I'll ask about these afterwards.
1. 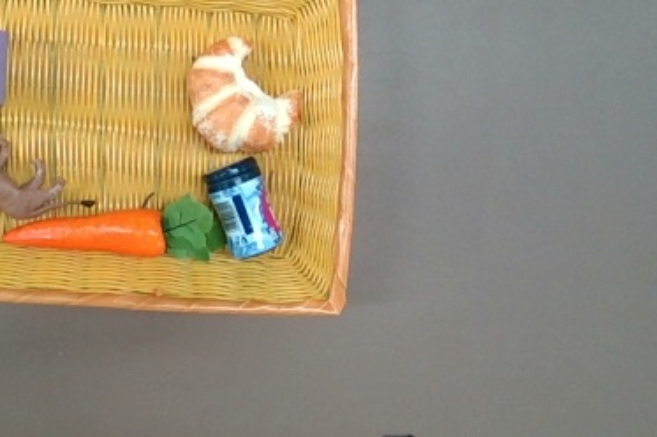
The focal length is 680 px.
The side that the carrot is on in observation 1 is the left.
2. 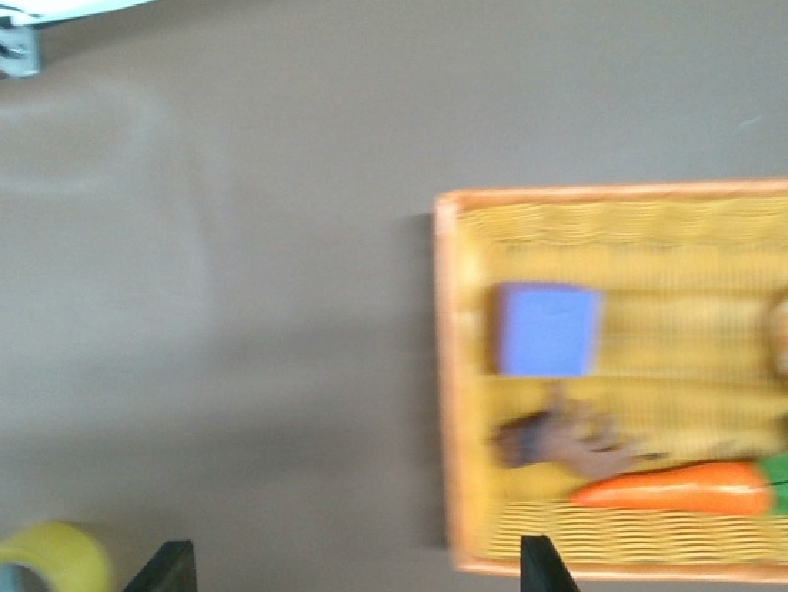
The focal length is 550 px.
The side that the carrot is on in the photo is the right.
